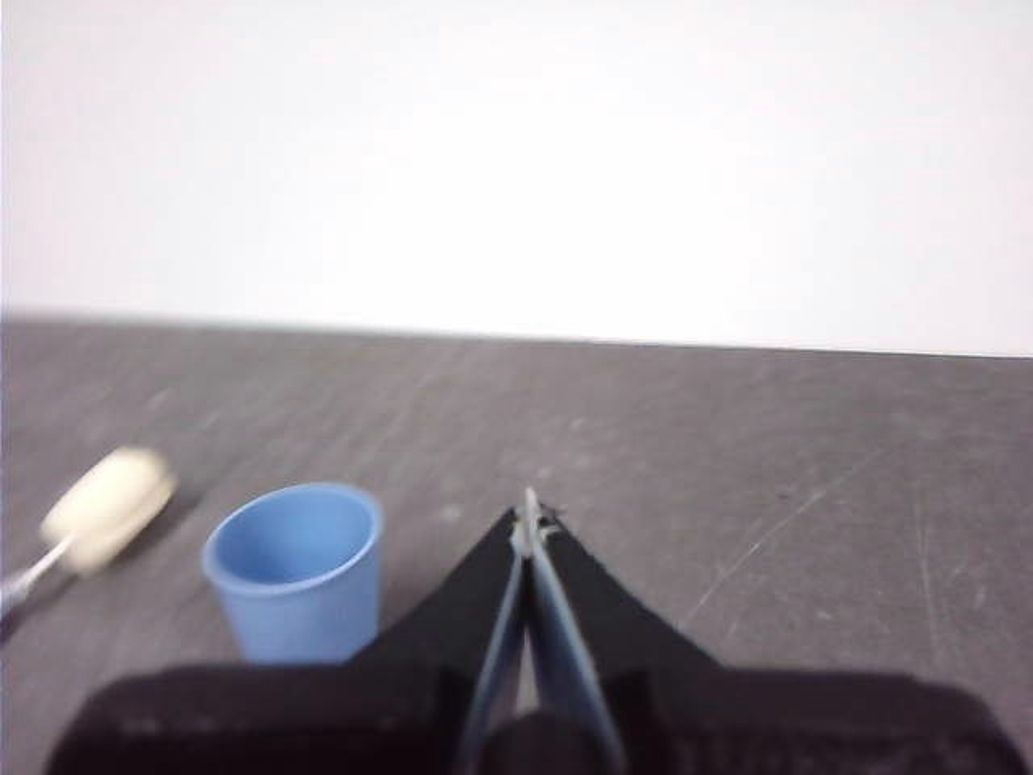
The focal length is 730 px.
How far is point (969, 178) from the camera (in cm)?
68.9
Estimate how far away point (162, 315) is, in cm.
92.8
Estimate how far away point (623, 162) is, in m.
0.742
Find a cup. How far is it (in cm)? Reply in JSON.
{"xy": [292, 561], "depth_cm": 39.0}
